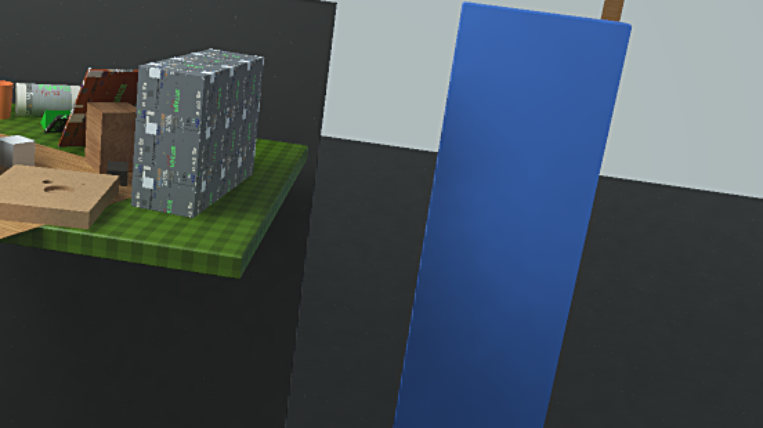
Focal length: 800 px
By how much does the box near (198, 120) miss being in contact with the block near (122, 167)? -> Roughly 0.043 metres
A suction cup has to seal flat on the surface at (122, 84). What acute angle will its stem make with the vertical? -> Roughly 47 deg
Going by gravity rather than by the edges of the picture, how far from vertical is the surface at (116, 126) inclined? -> Roughly 0 deg
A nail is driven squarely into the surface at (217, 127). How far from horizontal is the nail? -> Roughly 0 deg
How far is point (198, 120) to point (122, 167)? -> Roughly 0.198 metres
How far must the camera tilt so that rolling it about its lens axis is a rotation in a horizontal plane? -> Roughly 72 deg
